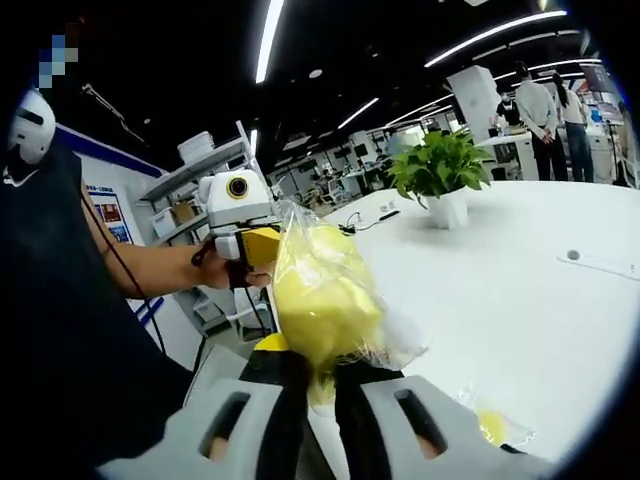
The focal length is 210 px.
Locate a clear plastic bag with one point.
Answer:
(385, 335)

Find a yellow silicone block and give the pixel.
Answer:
(322, 300)

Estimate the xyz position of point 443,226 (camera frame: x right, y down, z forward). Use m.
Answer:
(0.418, -0.033, 0.638)

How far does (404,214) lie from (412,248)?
1.196ft

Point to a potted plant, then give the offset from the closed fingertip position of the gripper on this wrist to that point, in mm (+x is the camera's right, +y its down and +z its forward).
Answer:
[445, 175], offset (314, -215, 342)

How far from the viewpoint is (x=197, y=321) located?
6.811 ft

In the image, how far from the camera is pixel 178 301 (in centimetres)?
192.2

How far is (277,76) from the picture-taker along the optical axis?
251.9 cm

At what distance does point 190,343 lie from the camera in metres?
1.758

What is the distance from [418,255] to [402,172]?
26.6 centimetres

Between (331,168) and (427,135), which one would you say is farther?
(331,168)

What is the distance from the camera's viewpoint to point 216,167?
2.399 m

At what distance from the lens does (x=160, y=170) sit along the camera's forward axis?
8.898 feet

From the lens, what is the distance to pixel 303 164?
18.812ft

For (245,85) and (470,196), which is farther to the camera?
(245,85)

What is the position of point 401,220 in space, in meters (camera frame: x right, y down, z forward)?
(0.356, -0.069, 0.894)

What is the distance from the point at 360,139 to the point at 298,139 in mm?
1818

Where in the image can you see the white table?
(520, 300)

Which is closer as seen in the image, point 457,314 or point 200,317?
point 457,314

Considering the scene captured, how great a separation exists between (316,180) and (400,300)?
5.621m

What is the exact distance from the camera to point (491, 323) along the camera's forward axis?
248 mm
